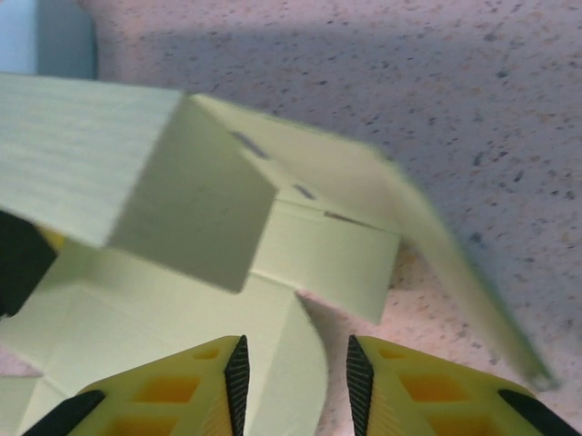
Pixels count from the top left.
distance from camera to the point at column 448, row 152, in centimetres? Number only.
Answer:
14.9
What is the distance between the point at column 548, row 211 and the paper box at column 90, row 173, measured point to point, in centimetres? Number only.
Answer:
15.1
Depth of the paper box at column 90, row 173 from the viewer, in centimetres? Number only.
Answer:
7.8
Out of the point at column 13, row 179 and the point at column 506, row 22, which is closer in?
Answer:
point at column 13, row 179
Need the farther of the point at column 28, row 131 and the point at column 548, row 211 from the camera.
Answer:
point at column 548, row 211
